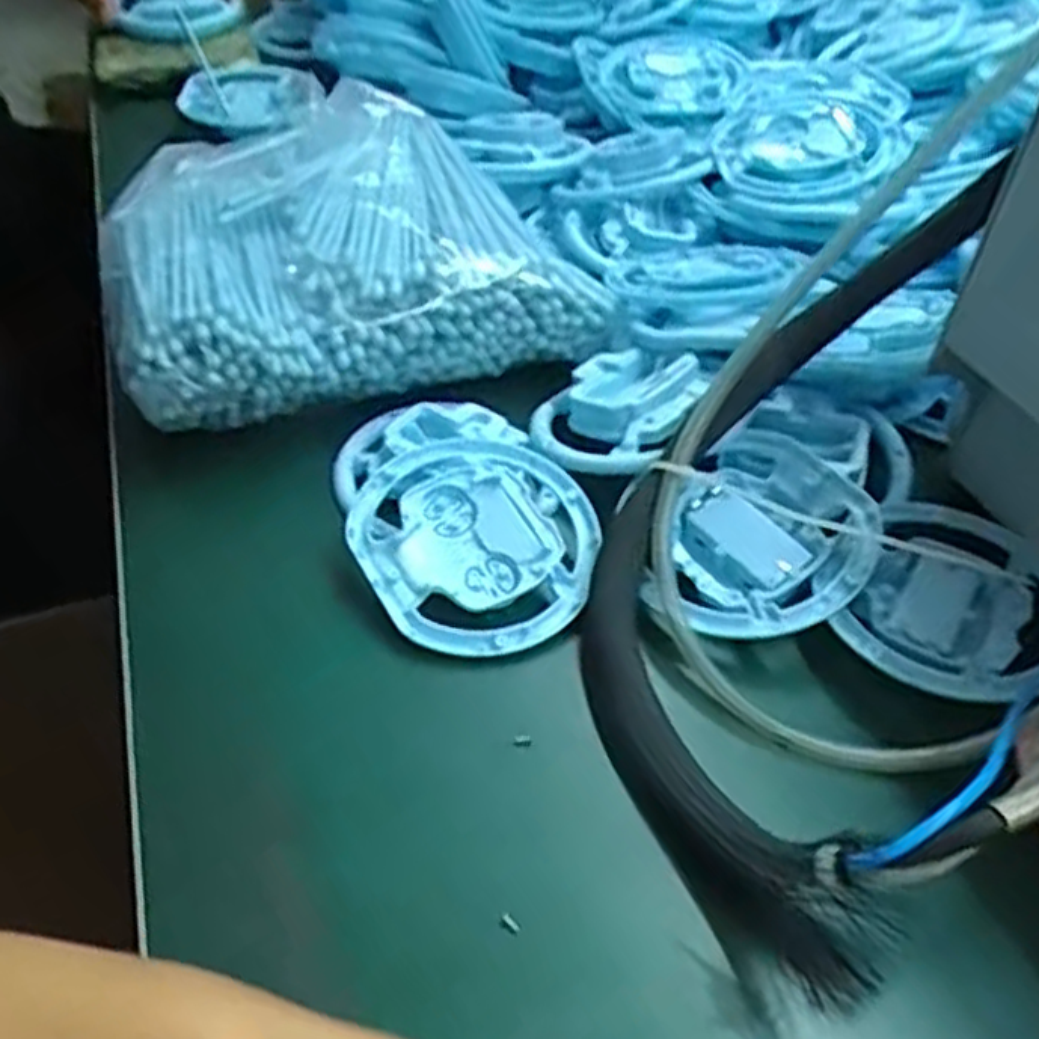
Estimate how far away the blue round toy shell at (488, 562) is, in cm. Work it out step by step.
Edges: (344, 539), (600, 539)
Real span ≈ 11.1 cm
Apparent span = 600 - 344 = 256 px
Focal length ≈ 990 px
Distance = focal length · real span / apparent span = 990 · 11.1 / 256 = 42.9 cm
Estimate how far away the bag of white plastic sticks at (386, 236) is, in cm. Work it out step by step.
Edges: (121, 387), (609, 293)
Real span ≈ 27.7 cm
Apparent span = √((609 - 121)² + (387 - 293)²) = 497 px
Distance = focal length · real span / apparent span = 990 · 27.7 / 497 = 55.2 cm
